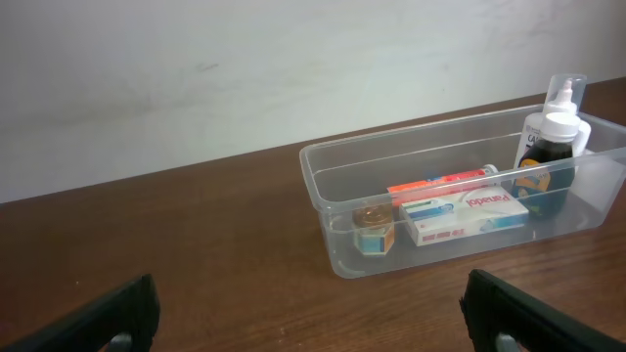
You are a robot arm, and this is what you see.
### What distance is the white bottle @ x=559, y=106 from the robot's fingertips?
36.2 cm from the fingertips.

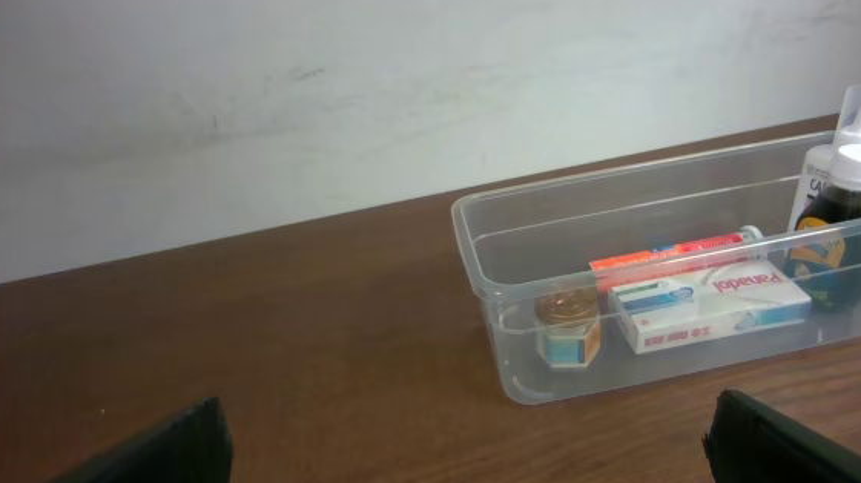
### What distance is the small dark bottle @ x=829, y=266 from the robot's fingertips?
29.8 cm from the fingertips.

